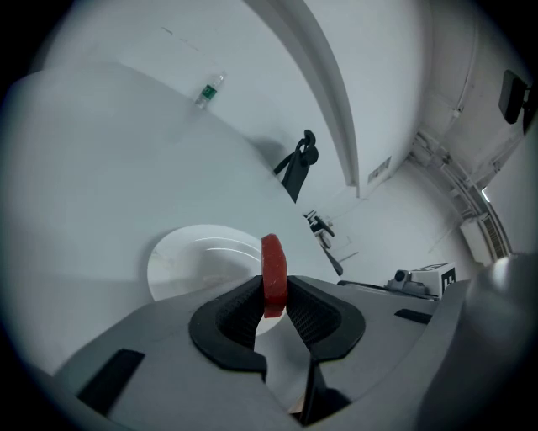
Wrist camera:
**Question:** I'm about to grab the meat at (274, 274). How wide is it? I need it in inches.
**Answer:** 0.7 in

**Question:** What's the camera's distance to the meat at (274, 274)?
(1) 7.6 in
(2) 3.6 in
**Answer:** 2

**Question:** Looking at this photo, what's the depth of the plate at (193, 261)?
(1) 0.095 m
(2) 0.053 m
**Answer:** 1

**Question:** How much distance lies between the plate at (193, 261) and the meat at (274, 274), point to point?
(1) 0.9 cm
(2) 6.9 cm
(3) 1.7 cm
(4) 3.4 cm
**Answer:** 2

